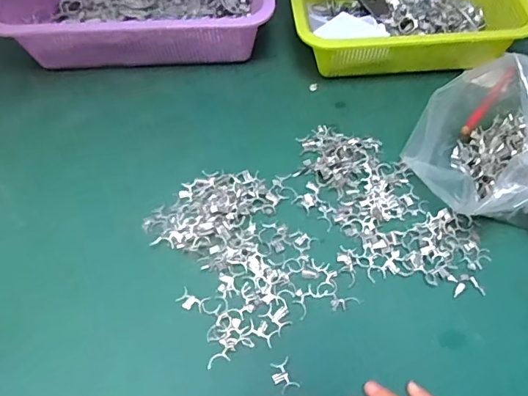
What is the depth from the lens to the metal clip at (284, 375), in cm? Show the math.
Opposite edges: (285, 357), (298, 387)
Physical size parallel to the image plane ≈ 2.6 cm
Apparent size = sqrt((298 - 285)^2 + (387 - 357)^2) = 33 px
Focal length ≈ 500 px
Distance from the camera = focal length * physical size / apparent size = 500 * 2.6 / 33 = 39.4 cm
